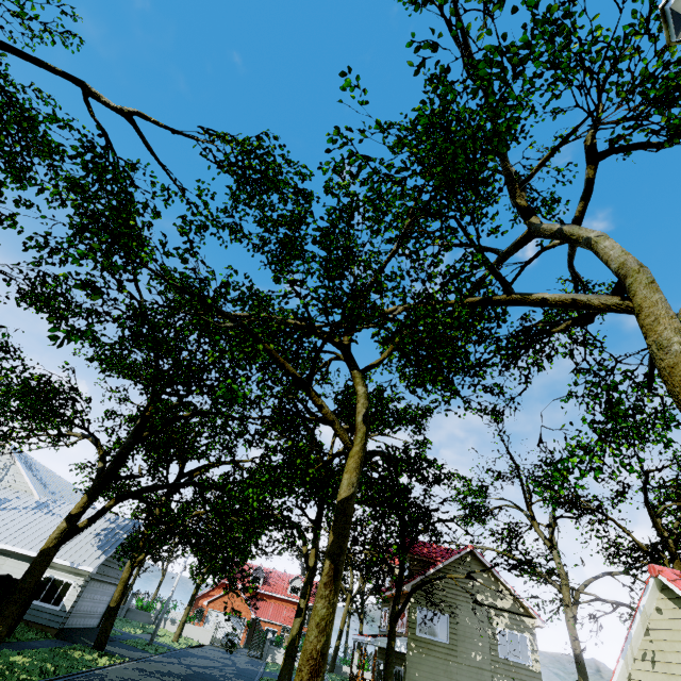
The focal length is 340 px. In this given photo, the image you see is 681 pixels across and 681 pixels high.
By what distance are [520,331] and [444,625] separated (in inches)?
749

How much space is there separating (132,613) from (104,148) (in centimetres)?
4781

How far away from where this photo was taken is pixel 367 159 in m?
12.3

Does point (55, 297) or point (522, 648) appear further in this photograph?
point (522, 648)

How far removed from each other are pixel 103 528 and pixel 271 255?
23.4 metres

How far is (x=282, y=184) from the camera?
39.1ft

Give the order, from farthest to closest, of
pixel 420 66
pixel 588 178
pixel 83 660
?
pixel 83 660, pixel 588 178, pixel 420 66

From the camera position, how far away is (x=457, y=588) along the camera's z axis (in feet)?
72.5

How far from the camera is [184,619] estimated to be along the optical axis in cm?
3177

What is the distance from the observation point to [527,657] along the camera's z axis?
20422 millimetres

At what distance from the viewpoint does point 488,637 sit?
20719 mm

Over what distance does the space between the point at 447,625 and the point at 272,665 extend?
23357mm

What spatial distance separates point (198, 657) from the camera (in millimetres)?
26891

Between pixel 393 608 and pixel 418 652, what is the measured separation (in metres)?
5.52

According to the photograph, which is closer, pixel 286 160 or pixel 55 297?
pixel 286 160

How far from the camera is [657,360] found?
28.0 ft

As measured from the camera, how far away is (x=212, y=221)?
13.0 m

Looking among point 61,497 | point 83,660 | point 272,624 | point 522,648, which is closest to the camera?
point 83,660

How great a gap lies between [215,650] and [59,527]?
104 ft

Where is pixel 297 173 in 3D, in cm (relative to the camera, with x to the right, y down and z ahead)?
(-146, -564, 1154)

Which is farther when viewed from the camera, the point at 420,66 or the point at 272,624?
the point at 272,624

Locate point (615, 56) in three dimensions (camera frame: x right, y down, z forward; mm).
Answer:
(10344, -10664, 12805)

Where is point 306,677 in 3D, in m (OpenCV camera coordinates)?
(-0.78, 7.86, 7.95)
